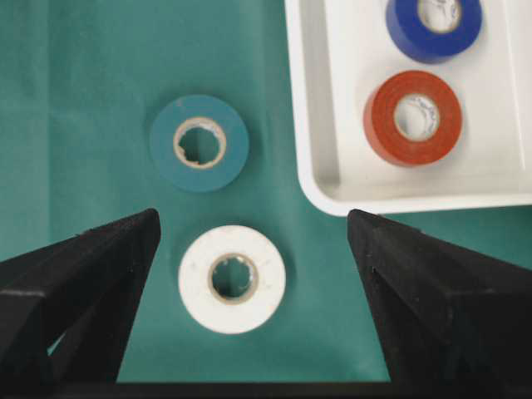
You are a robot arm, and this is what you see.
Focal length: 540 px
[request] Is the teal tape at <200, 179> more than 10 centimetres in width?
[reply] no
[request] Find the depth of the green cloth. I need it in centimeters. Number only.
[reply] 38.9
